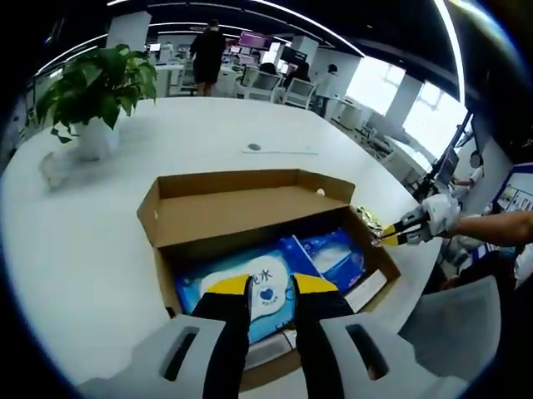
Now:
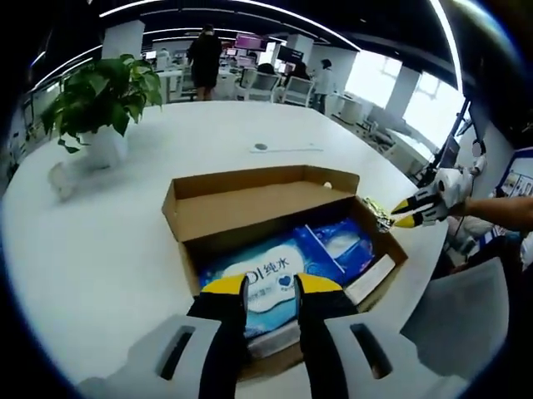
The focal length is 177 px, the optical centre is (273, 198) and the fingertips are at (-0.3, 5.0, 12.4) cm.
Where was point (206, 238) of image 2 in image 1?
[184, 244]
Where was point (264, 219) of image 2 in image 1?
[250, 226]
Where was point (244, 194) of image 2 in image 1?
[232, 197]
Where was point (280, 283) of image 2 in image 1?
[261, 296]
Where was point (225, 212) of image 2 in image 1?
[209, 216]
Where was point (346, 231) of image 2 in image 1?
[336, 243]
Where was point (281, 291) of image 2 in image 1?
[262, 305]
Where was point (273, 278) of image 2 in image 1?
[254, 290]
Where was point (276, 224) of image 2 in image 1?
[262, 233]
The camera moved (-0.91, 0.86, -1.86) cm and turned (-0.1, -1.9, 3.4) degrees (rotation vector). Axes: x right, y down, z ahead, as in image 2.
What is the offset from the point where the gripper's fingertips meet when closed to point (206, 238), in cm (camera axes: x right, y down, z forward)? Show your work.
Match in image 1: (184, 244)
Lens distortion: too large to triangulate
Depth ≈ 18.0 cm
Right of the camera ≈ -7.3 cm
Down from the camera ≈ 4.4 cm
Offset = (right, down, depth) − fingertips = (-7.3, 4.4, 18.0) − (-0.3, 5.0, 12.4) = (-7.0, -0.6, 5.6) cm
If I closed now, would that point be between the fingertips? no
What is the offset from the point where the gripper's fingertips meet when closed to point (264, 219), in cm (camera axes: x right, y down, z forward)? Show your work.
Match in image 1: (250, 226)
Lens distortion: small
With the camera's turn undone = (250, 226) rotated by (0.1, 1.9, -3.4) degrees = (258, 227)
Parallax in y = 227 − 219 = 8 px, too small to triangulate
Depth ≈ 21.5 cm
Right of the camera = (x − centre x) × depth / focal length = (264 − 273) × 21.5 / 177 = -1.1 cm
Down from the camera = (y − centre y) × depth / focal length = (219 − 198) × 21.5 / 177 = 2.6 cm
Offset = (right, down, depth) − fingertips = (-1.1, 2.6, 21.5) − (-0.3, 5.0, 12.4) = (-0.8, -2.4, 9.1) cm
If I closed now, would that point be between the fingertips? no
